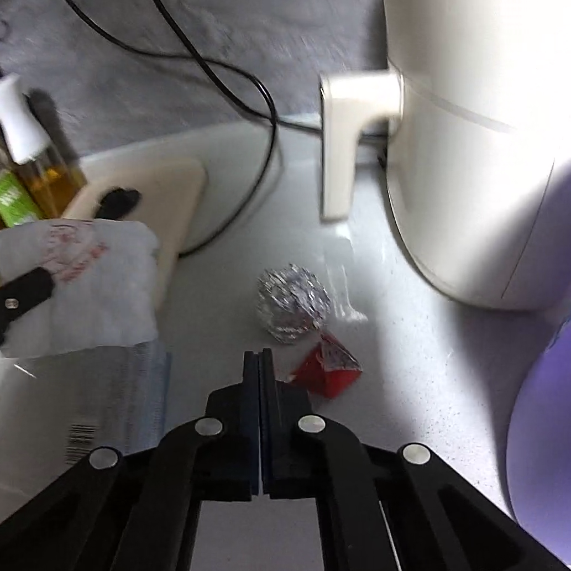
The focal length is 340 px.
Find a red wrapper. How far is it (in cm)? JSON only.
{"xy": [328, 370], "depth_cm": 18.4}
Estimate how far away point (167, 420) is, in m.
0.201
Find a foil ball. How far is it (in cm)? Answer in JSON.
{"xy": [294, 305], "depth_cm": 20.5}
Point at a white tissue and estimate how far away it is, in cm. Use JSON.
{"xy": [101, 265], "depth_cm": 18.6}
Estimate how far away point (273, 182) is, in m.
0.356
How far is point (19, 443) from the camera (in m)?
0.200
